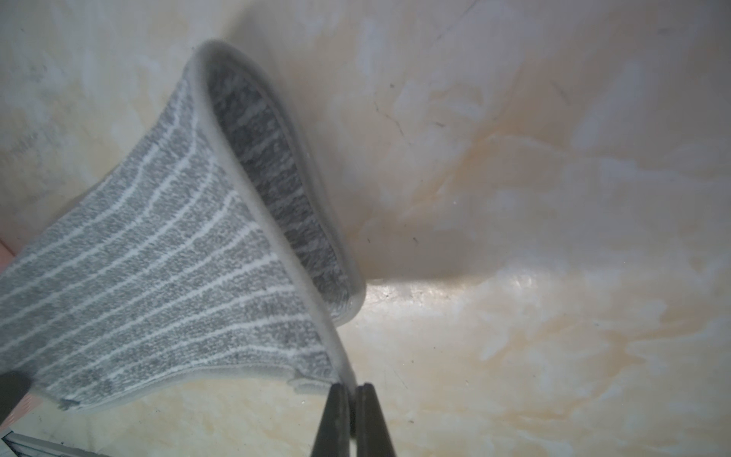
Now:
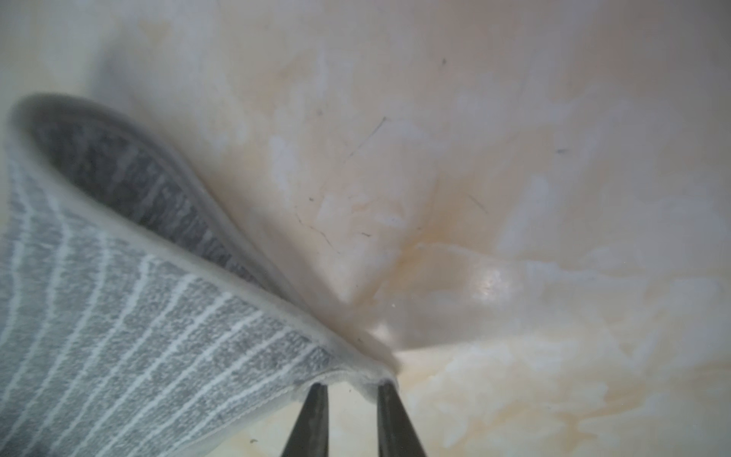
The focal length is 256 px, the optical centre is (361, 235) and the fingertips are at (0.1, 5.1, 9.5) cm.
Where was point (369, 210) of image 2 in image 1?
[447, 98]
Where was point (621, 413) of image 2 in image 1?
[676, 337]
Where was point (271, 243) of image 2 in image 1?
[346, 132]
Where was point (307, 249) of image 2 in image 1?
[379, 139]
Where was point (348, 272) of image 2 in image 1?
[415, 165]
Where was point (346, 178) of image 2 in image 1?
[429, 63]
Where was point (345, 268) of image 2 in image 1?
[413, 160]
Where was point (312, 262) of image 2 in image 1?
[382, 154]
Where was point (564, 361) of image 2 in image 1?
[623, 273]
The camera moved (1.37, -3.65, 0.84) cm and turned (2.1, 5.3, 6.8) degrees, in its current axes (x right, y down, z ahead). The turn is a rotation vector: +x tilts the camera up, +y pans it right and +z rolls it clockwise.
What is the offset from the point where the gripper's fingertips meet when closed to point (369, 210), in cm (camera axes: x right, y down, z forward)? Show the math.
In image 1: (447, 98)
Lens distortion: small
With the camera's turn undone = (447, 98) rotated by (-2.1, -5.3, -6.8) degrees = (405, 105)
Parallax in y = 105 − 210 = -105 px
Pixels from centre = 105 − 235 = -130 px
Depth = (focal length × move down − pixels from centre × move ahead) / parallax = (256 × (-3.65) − (-130) × 0.84) / (-105) = (-934.4 − (-109.2)) / (-105) = -825.2 / (-105) = 7.9 cm
Right of the camera = (x − centre x) × depth / focal length = (369 − 361) × 7.9 / 256 = 0.2 cm
Down from the camera = (y − centre y) × depth / focal length = (210 − 235) × 7.9 / 256 = -0.8 cm
From the fingertips = (right, down, depth) − fingertips = (0.2, -0.8, 7.9) − (0.1, 5.1, 9.5) = (0.1, -5.9, -1.6) cm
Between the fingers? no
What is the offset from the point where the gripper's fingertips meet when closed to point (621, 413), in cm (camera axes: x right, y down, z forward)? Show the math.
In image 1: (676, 337)
Lens distortion: small
With the camera's turn undone = (676, 337) rotated by (-2.1, -5.3, -6.8) degrees = (635, 303)
Parallax in y = 303 − 413 = -110 px
Pixels from centre = 303 − 235 = 68 px
Depth = (focal length × move down − pixels from centre × move ahead) / parallax = (256 × (-3.65) − 68 × 0.84) / (-110) = (-934.4 − 57.12) / (-110) = -991.52 / (-110) = 9.0 cm
Right of the camera ≈ 9.2 cm
Down from the camera ≈ 5.9 cm
From the fingertips = (right, down, depth) − fingertips = (9.2, 5.9, 9.0) − (0.1, 5.1, 9.5) = (9.1, 0.8, -0.5) cm
Between the fingers? no
